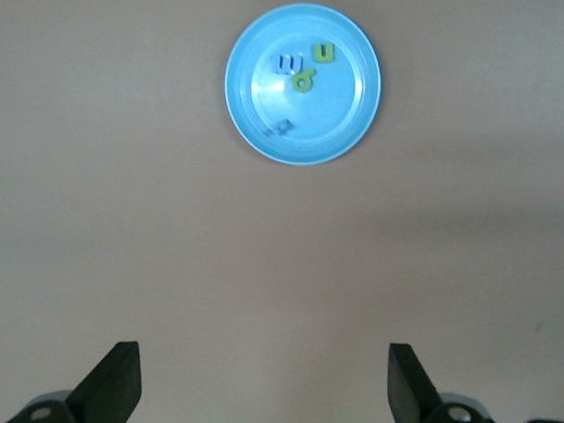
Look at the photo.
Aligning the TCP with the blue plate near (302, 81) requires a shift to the right.
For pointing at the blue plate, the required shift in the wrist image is up.
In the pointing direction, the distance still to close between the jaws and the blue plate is 15.9in.
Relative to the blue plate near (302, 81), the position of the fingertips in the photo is lower.
